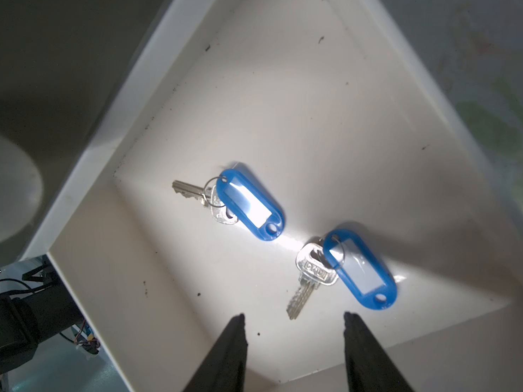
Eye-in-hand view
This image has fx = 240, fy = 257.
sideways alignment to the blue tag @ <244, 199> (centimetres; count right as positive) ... -2.7
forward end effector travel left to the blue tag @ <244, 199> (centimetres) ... 6.0
